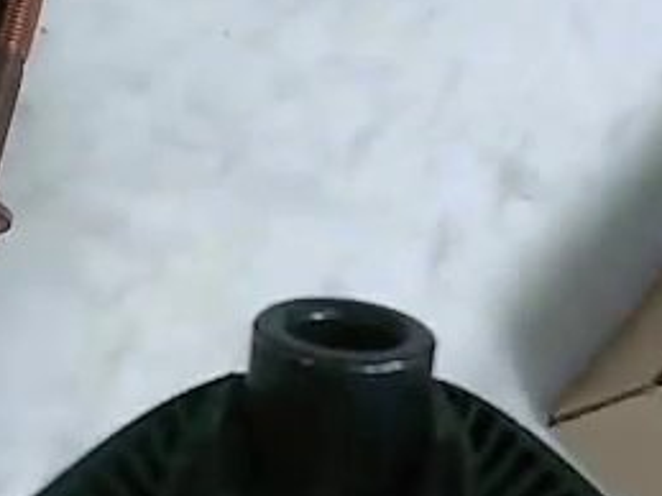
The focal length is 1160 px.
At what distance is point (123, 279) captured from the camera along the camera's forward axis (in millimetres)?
245

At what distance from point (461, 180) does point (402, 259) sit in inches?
0.99

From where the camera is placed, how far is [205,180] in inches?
10.06

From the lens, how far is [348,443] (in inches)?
4.59

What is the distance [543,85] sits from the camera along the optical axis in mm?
282

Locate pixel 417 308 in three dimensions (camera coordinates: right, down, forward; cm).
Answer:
(2.0, 1.3, 26.0)

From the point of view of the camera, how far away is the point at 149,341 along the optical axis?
243mm

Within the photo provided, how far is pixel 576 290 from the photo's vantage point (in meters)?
0.271

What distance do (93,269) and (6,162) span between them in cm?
2.9

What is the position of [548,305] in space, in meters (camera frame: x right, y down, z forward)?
(0.050, 0.013, 0.268)

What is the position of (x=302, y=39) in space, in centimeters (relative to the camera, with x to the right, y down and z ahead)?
(-0.7, -4.9, 27.0)

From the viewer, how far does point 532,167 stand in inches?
10.86

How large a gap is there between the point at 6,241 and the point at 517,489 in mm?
158

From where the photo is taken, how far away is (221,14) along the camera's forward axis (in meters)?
0.267

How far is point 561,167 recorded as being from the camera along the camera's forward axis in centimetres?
27.8
